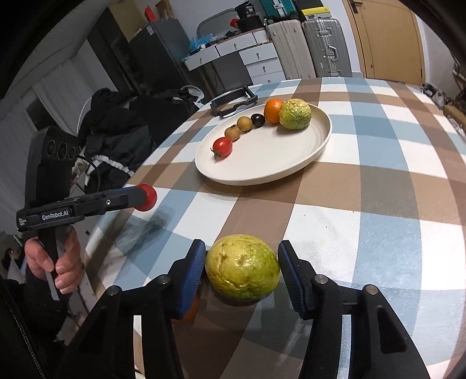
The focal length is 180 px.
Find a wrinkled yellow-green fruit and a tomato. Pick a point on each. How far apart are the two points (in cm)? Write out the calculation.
Wrinkled yellow-green fruit: at (241, 266), depth ≈ 10.0 cm
Tomato: at (222, 147), depth ≈ 24.4 cm
Gap across the image ≈ 11.7 cm
Depth gap = 24.4 − 10.0 = 14.4 cm
Total distance = √(gap across the image² + depth gap²) = √(11.7² + 14.4²) = 18.6 cm
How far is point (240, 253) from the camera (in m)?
0.105
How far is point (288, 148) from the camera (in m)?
0.221
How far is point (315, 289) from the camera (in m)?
0.071
